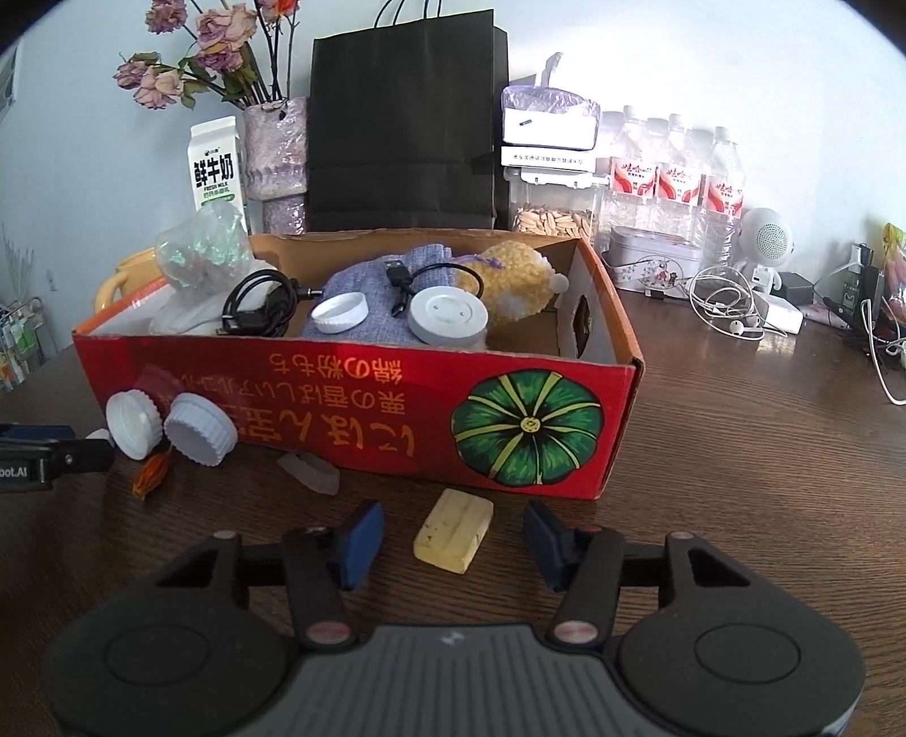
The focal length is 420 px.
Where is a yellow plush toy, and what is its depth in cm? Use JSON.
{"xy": [520, 280], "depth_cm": 26.4}
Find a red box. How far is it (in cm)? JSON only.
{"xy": [530, 415], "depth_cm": 15.9}
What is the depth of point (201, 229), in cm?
20.2
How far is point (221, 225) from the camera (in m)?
0.208
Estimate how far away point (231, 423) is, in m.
0.191
